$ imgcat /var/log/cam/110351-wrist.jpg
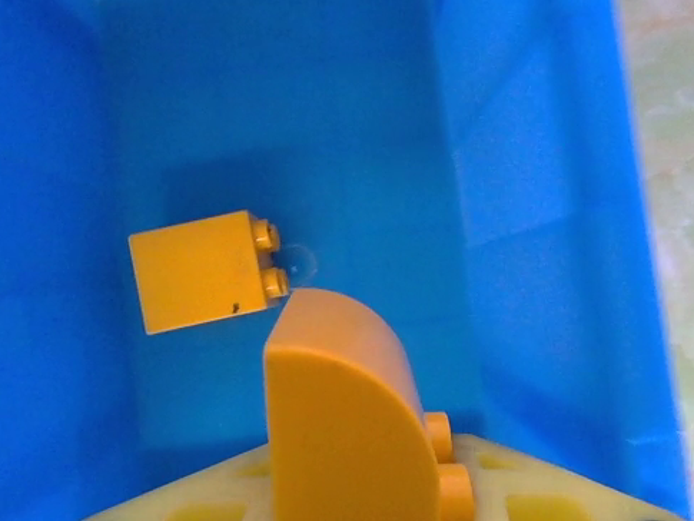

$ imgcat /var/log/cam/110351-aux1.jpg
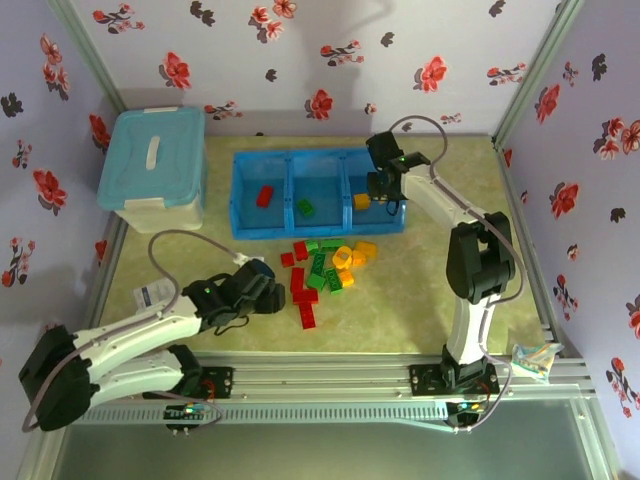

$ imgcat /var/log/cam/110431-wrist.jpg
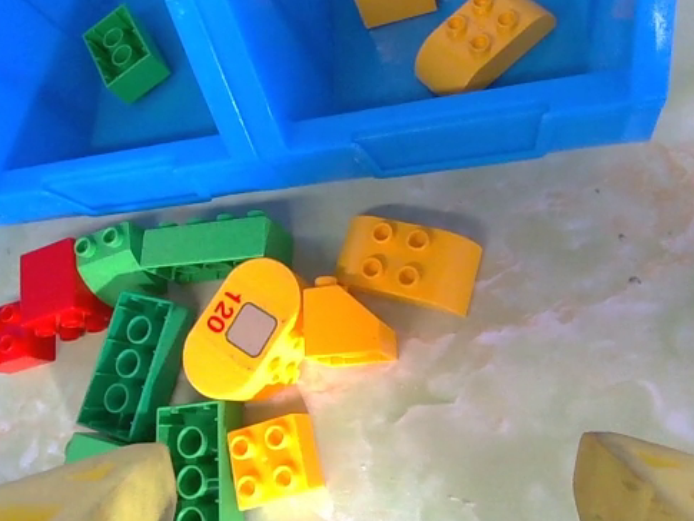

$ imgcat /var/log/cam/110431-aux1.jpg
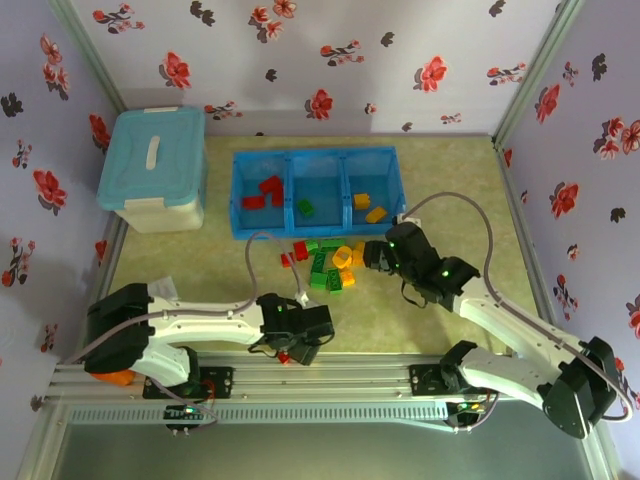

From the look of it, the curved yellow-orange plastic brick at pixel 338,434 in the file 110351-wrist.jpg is 6.3 centimetres from the camera.
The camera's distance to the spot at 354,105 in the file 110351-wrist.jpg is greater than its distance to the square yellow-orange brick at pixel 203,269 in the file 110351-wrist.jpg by 3.3 centimetres.
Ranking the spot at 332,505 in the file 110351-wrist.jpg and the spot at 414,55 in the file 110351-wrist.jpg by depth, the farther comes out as the spot at 414,55 in the file 110351-wrist.jpg.
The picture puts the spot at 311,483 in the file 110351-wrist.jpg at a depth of 6.3 centimetres.
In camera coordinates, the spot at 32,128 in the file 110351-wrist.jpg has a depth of 16.1 centimetres.
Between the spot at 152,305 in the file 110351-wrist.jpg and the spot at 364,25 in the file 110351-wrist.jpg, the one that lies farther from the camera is the spot at 364,25 in the file 110351-wrist.jpg.
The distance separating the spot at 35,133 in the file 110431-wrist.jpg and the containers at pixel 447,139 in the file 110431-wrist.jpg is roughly 21.9 centimetres.
